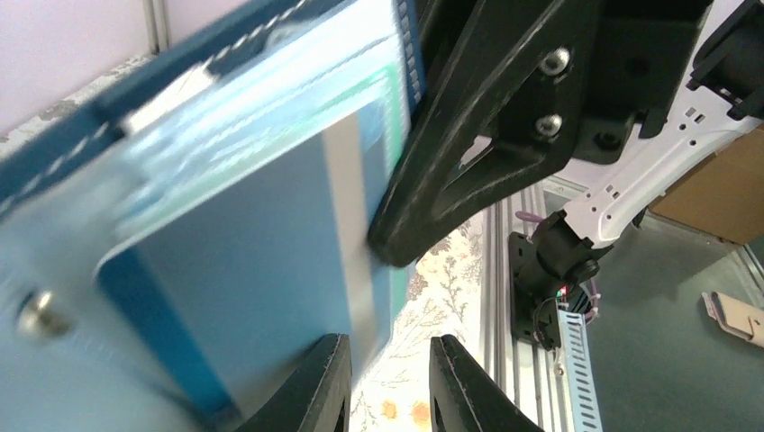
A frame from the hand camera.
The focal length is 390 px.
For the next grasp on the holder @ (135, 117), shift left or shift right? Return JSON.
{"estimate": "left"}
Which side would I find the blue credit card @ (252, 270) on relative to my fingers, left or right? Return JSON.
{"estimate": "left"}
